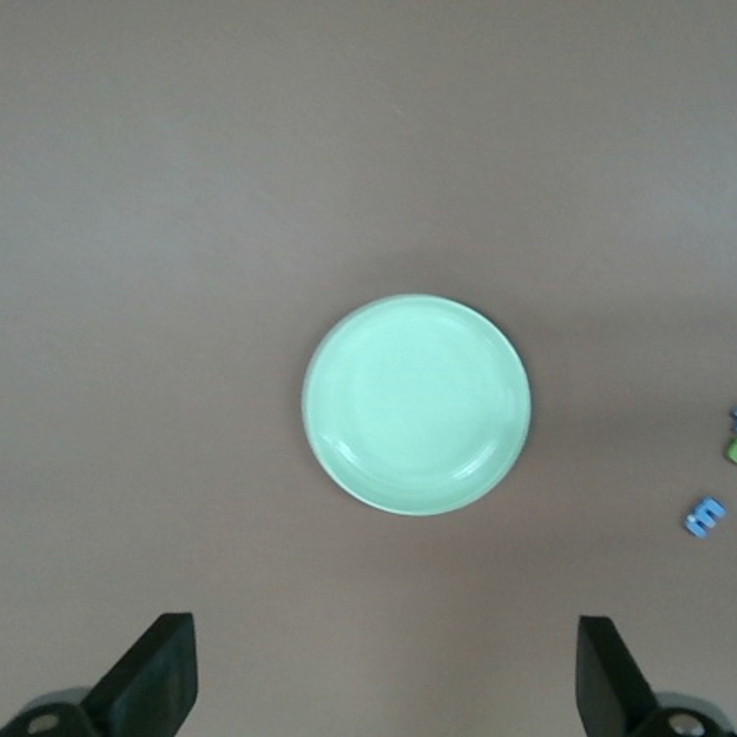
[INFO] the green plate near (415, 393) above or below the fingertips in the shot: above
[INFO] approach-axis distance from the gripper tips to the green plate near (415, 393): 43.8cm
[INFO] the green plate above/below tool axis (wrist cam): up by 3.7cm
